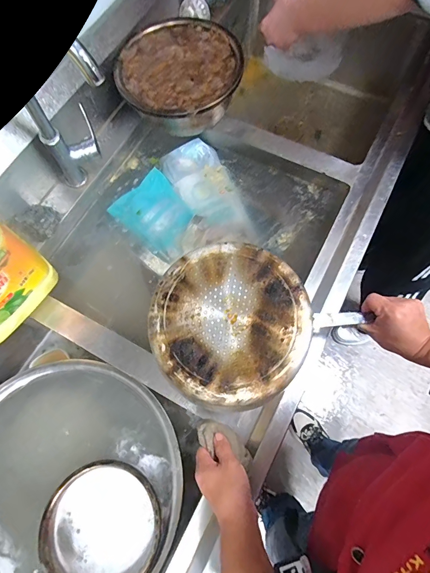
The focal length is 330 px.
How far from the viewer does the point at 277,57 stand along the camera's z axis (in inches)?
32.58

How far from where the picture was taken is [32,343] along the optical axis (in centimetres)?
81.3

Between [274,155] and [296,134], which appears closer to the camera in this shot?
[274,155]

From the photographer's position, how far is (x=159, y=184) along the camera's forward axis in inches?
31.95

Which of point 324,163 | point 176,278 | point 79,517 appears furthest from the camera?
point 324,163

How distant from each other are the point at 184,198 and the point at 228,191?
0.357 ft

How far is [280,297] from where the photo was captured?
40.3cm

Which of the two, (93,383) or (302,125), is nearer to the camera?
(93,383)

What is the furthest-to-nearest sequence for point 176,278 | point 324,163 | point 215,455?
point 324,163
point 215,455
point 176,278

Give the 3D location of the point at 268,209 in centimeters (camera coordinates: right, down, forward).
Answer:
(13.1, -18.7, 79.7)

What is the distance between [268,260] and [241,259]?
33 mm

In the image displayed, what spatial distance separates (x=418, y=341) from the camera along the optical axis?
0.462 m

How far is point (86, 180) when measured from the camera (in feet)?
2.458

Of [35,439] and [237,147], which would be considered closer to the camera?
[35,439]

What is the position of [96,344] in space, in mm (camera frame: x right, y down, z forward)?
(-218, 108, 604)

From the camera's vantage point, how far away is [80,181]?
73.2cm

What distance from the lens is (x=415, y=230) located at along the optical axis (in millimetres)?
944

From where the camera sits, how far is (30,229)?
2.186ft

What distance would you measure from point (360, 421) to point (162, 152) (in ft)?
4.029

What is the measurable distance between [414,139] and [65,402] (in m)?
0.940

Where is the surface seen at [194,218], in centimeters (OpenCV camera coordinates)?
(-4.7, -16.0, 77.1)

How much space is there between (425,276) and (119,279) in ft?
2.759

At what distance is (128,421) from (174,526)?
205mm
